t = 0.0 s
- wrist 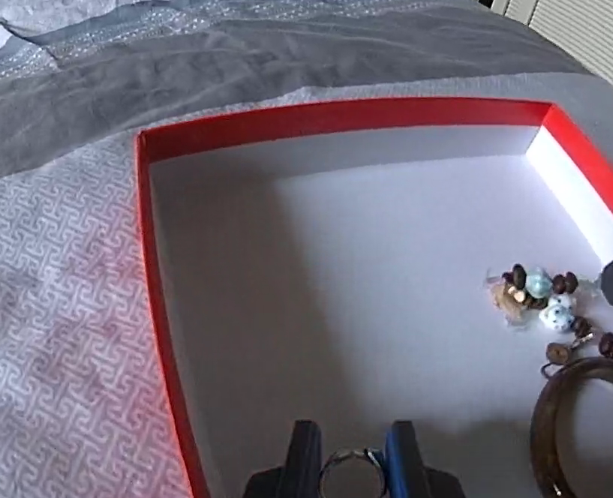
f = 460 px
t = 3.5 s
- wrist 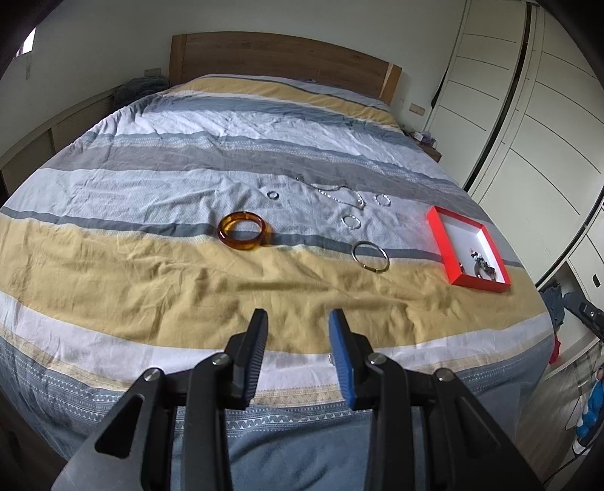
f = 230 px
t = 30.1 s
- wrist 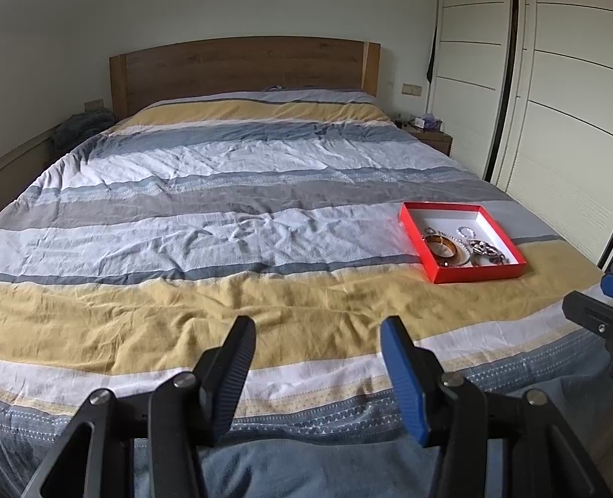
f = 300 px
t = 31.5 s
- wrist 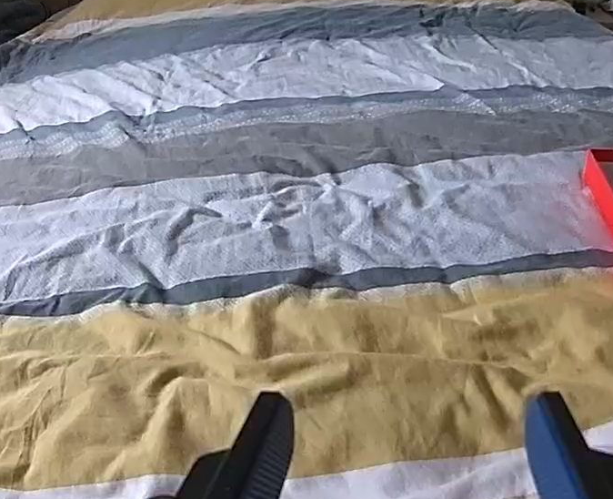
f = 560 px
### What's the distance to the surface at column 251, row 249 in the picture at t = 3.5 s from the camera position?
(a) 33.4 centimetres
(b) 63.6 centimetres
(a)

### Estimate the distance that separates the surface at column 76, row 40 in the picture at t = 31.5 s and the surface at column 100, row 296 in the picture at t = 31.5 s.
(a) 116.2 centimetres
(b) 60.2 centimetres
(a)

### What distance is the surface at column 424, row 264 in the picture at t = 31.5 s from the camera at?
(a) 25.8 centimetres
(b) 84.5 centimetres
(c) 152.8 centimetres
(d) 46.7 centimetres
(d)

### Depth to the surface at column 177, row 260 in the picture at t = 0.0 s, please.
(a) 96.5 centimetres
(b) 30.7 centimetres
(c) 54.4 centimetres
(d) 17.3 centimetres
(d)

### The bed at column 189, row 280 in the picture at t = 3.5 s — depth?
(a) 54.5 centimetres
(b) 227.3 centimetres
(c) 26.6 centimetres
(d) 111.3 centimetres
(c)

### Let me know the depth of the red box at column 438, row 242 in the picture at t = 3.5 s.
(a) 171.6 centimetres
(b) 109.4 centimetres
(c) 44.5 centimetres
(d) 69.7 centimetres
(c)

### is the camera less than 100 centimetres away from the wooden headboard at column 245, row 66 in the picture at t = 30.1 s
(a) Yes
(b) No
(b)

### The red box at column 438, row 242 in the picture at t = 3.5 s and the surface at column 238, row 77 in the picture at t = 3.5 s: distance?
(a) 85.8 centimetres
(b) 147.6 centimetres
(b)

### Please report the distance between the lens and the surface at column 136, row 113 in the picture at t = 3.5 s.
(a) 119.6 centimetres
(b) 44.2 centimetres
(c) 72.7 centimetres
(c)

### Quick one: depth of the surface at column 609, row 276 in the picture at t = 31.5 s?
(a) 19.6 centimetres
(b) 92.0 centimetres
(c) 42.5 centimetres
(c)

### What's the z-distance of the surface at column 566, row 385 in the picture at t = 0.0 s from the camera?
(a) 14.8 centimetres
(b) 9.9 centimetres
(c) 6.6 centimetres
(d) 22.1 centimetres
(a)

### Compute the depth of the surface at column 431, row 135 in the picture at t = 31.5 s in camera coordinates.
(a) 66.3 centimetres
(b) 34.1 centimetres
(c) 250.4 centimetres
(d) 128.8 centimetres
(a)

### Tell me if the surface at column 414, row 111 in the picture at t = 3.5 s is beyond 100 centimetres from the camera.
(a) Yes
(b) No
(a)

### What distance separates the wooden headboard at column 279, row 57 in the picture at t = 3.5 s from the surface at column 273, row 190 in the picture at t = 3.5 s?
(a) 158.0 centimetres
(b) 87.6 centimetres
(a)

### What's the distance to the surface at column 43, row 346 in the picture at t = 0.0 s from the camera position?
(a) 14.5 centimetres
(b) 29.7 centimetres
(a)

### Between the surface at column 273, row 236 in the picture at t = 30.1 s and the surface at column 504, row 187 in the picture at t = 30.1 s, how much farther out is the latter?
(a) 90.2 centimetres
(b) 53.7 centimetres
(a)

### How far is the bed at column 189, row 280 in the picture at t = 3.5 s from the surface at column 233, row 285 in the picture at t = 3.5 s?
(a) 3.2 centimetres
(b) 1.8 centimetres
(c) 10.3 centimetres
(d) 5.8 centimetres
(d)

